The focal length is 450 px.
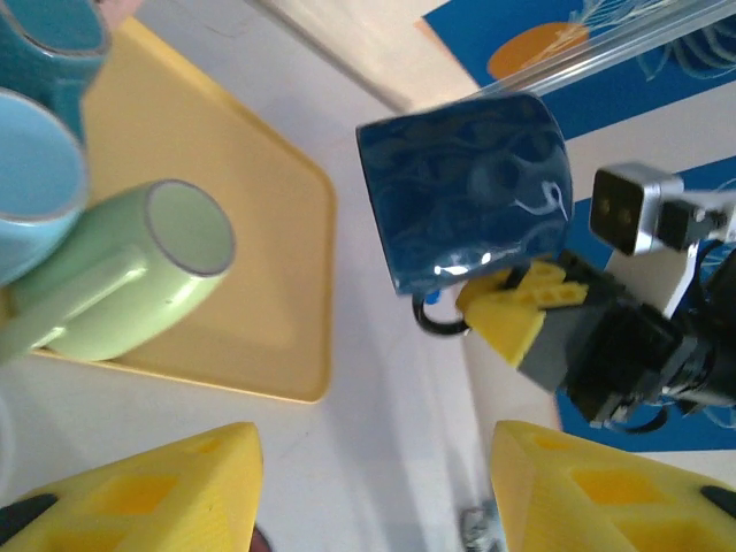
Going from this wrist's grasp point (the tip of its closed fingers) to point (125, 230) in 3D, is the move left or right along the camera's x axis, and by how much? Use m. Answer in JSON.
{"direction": "left", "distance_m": 0.116}

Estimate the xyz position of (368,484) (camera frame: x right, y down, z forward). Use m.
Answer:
(0.000, 0.227, 0.488)

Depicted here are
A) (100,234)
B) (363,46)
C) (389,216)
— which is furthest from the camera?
(363,46)

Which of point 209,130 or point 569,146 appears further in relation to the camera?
point 569,146

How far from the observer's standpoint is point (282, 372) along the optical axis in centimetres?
41.7

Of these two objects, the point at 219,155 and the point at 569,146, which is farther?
the point at 569,146

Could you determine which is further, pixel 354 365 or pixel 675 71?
pixel 675 71

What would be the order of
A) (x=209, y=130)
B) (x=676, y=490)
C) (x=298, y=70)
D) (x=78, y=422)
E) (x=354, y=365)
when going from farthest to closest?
(x=298, y=70) → (x=354, y=365) → (x=209, y=130) → (x=78, y=422) → (x=676, y=490)

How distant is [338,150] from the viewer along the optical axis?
1.977 feet

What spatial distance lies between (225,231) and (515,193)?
158mm

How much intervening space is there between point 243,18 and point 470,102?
0.40 meters

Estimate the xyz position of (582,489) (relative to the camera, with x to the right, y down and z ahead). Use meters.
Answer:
(0.032, 0.032, 0.067)

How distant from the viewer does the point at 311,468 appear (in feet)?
1.39

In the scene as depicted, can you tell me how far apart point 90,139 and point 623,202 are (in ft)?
1.13

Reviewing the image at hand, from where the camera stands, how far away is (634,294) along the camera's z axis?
0.26 metres

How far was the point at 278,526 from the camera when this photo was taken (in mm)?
374

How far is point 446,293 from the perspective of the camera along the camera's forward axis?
802mm

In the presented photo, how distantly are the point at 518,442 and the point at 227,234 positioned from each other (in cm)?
21.5

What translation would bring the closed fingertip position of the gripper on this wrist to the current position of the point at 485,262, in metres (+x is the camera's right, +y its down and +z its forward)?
(0.052, -0.041, 0.112)

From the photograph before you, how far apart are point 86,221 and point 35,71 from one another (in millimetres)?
70

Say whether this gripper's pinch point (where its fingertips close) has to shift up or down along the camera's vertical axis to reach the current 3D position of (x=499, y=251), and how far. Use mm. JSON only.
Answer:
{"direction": "up", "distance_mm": 46}

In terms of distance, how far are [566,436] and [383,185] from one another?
0.447 ft

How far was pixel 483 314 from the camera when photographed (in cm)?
23.9

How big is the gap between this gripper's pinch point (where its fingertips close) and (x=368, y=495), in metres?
0.44

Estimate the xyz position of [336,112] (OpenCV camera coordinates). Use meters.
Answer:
(-0.044, -0.225, 0.621)

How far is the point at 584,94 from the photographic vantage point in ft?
2.56

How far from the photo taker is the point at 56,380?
0.26 m
